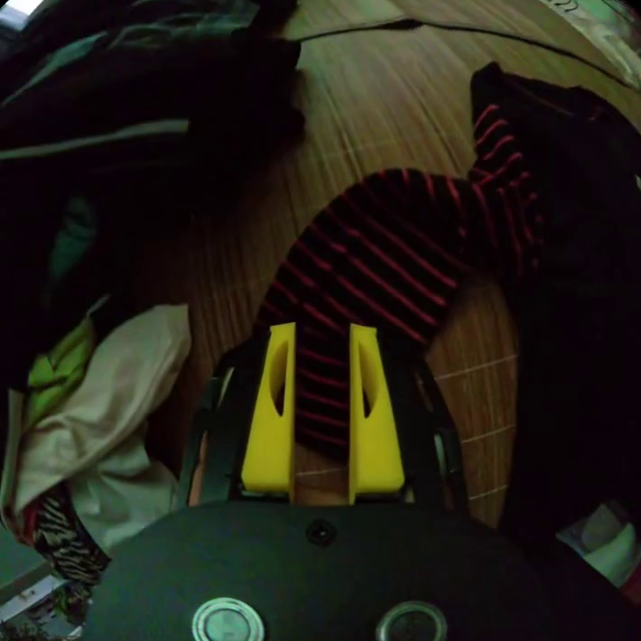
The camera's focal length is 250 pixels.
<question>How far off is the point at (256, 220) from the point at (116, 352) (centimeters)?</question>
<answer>23.6 cm</answer>
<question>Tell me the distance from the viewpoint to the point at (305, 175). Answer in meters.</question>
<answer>0.279 m</answer>
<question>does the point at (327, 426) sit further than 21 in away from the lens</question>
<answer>no</answer>
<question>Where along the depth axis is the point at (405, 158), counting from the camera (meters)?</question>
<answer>0.259 m</answer>
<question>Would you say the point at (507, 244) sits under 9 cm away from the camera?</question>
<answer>no</answer>
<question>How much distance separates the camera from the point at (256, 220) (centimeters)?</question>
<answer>28.7 cm</answer>
